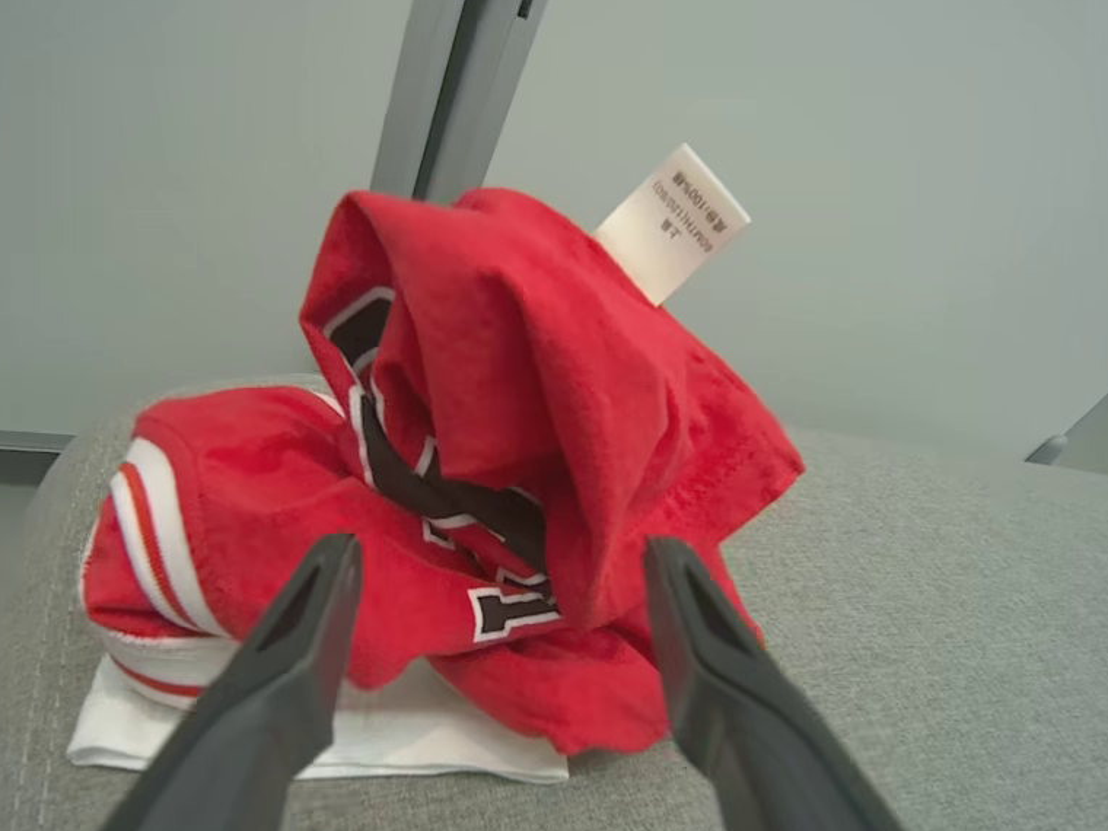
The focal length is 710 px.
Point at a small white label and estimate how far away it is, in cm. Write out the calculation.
Pixel: (672, 223)
Edges: (637, 187), (705, 261)
Size in the image = sqrt((705 - 637)**2 + (261 - 187)**2) = 100 px
True size ~ 2.5 cm
Depth = focal length * true size / size in the image = 710 * 2.5 / 100 = 17.8 cm
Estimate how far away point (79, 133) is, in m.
0.449
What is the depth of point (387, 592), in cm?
15.1
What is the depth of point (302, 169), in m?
0.502
